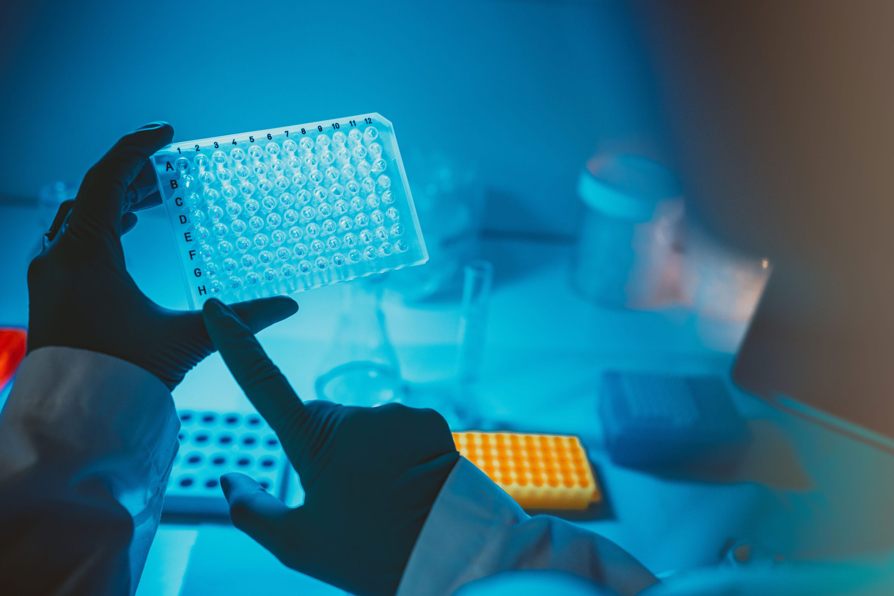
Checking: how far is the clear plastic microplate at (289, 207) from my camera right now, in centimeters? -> It's roughly 38.2 centimeters from the lens.
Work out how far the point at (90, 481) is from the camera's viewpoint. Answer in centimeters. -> Estimated at 31.0 centimeters.
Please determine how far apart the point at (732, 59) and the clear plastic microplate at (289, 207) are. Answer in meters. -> I'd say 0.371 meters.
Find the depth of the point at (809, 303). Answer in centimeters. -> Around 48.5 centimeters.
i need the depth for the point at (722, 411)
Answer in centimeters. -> Maybe 46.4 centimeters.
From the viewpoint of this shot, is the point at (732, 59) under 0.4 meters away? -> No.
